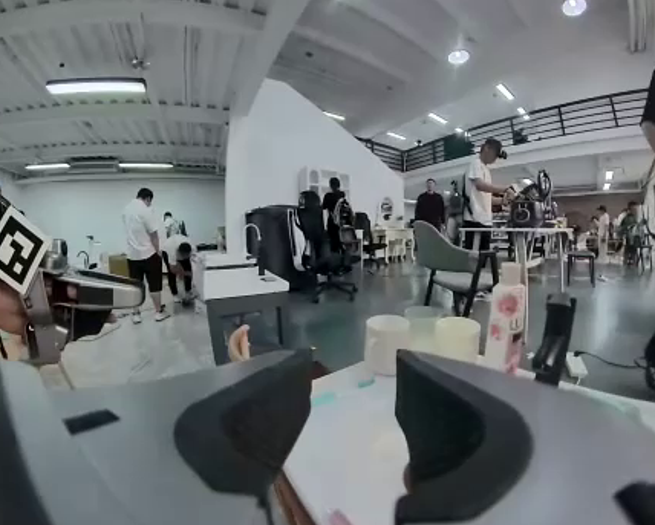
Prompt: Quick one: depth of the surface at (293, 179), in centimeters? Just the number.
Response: 388.6

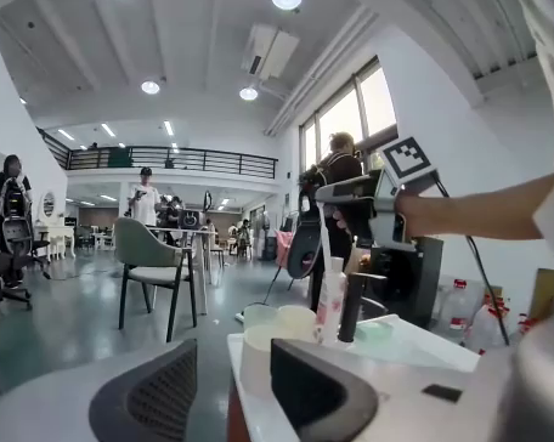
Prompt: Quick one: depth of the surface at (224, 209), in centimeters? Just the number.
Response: 697.3

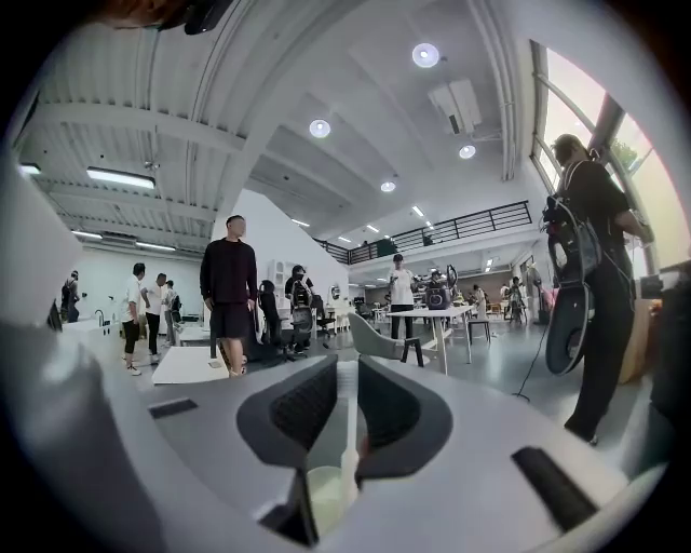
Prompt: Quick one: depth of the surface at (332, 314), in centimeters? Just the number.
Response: 467.9

